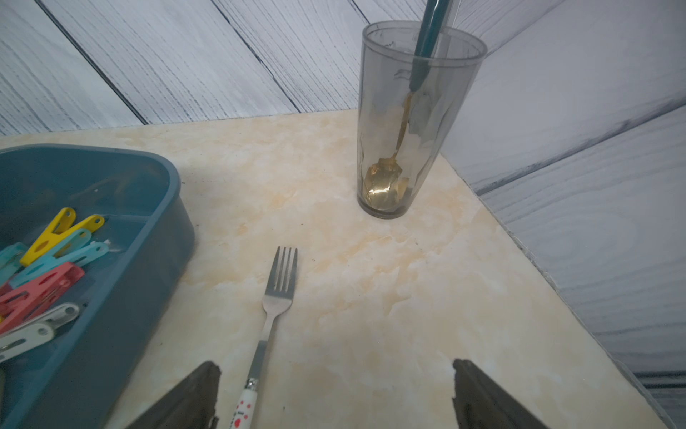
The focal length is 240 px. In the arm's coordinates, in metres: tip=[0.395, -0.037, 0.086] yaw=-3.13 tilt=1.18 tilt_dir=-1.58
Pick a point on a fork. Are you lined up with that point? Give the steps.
Fork: at (278, 296)
Going straight down, the gripper lands at: (335, 394)
Offset right in the image ≈ -0.045 m
Offset up in the image ≈ 0.059 m
Image right, in the arm's axes = (cos(yaw), sin(yaw)) = (cos(-3.13), sin(-3.13)) = (-1.000, -0.012)
Image up, in the arm's axes = (-sin(yaw), cos(yaw)) = (0.012, -1.000)
Move = offset right · image right + offset up · image up = -0.045 · (-1.000, -0.012) + 0.059 · (0.012, -1.000) = (0.046, -0.058) m
New position = tip + move = (0.395, -0.037) + (0.046, -0.058) = (0.441, -0.095) m
Distance to move = √(0.046² + (-0.058)²) = 0.074 m
Lined up (within 0.02 m)? 0.074 ≥ 0.02, so no
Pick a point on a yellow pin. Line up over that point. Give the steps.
Yellow pin: at (59, 233)
Going straight down, the gripper lands at: (335, 394)
Offset right in the image ≈ -0.241 m
Offset up in the image ≈ 0.105 m
Image right, in the arm's axes = (cos(yaw), sin(yaw)) = (cos(-3.13), sin(-3.13)) = (-1.000, -0.012)
Image up, in the arm's axes = (-sin(yaw), cos(yaw)) = (0.012, -1.000)
Move = offset right · image right + offset up · image up = -0.241 · (-1.000, -0.012) + 0.105 · (0.012, -1.000) = (0.242, -0.102) m
New position = tip + move = (0.395, -0.037) + (0.242, -0.102) = (0.637, -0.139) m
Distance to move = √(0.242² + (-0.102)²) = 0.263 m
Lined up already (within 0.02 m)? 0.263 ≥ 0.02, so no
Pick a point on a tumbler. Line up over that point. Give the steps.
Tumbler: at (408, 129)
Going straight down, the gripper lands at: (335, 394)
Offset right in the image ≈ 0.049 m
Offset up in the image ≈ 0.137 m
Image right, in the arm's axes = (cos(yaw), sin(yaw)) = (cos(-3.13), sin(-3.13)) = (-1.000, -0.012)
Image up, in the arm's axes = (-sin(yaw), cos(yaw)) = (0.012, -1.000)
Move = offset right · image right + offset up · image up = 0.049 · (-1.000, -0.012) + 0.137 · (0.012, -1.000) = (-0.047, -0.138) m
New position = tip + move = (0.395, -0.037) + (-0.047, -0.138) = (0.348, -0.175) m
Distance to move = √((-0.047)² + (-0.138)²) = 0.146 m
Lined up already (within 0.02 m)? 0.146 ≥ 0.02, so no
